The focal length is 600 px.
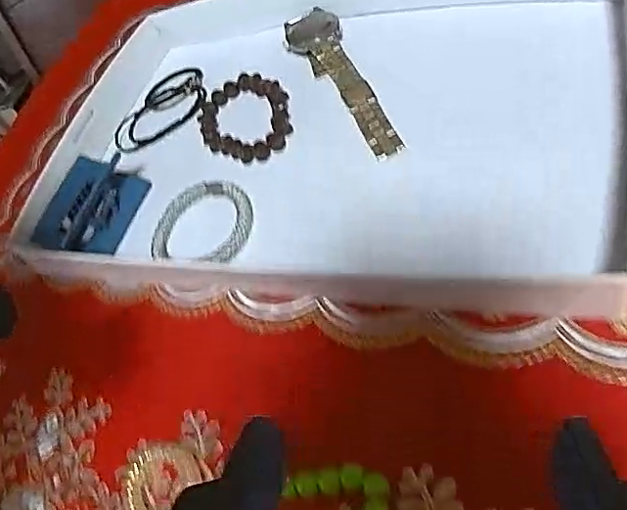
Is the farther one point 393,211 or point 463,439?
point 393,211

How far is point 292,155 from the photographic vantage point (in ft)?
1.03

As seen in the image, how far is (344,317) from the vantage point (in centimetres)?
25.3

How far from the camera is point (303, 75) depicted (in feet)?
1.16

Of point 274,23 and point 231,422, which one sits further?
point 274,23

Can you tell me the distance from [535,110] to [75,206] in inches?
10.31

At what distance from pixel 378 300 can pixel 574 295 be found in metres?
0.08

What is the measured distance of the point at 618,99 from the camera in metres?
0.26

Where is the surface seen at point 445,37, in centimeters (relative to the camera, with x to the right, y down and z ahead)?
(7.2, -12.5, 32.5)

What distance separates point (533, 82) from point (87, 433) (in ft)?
0.93

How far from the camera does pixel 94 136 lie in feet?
1.29

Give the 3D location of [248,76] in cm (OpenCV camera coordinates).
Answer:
(-4.2, -10.9, 36.0)

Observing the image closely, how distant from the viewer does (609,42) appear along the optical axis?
277mm

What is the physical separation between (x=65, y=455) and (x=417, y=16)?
12.49 inches

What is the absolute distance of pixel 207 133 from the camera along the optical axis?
35.0 cm

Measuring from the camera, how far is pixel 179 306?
0.970 feet

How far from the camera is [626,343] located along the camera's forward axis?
197 mm

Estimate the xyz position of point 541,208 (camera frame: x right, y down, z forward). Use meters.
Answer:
(0.095, -0.020, 0.240)

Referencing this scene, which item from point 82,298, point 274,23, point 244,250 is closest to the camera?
point 244,250

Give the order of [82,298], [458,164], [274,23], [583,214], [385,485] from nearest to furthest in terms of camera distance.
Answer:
[385,485]
[583,214]
[458,164]
[82,298]
[274,23]

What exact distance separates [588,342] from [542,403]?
0.03 m

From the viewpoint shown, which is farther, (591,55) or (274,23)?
(274,23)
